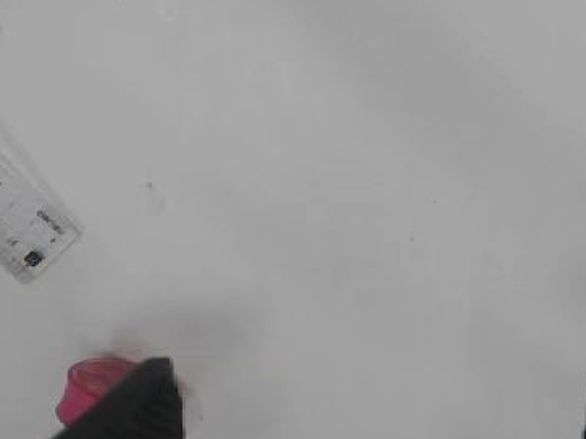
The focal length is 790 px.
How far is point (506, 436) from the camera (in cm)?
33.0
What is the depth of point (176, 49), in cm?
30.2
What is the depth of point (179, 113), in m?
0.305
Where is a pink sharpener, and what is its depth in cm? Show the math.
Pixel: (91, 378)
Opposite edges: (56, 411), (113, 357)
Size in the image = √((113 - 56)² + (411 - 357)²) = 79 px
Actual size ≈ 2.9 cm
Depth = focal length · actual size / size in the image = 790 · 2.9 / 79 = 29.0 cm
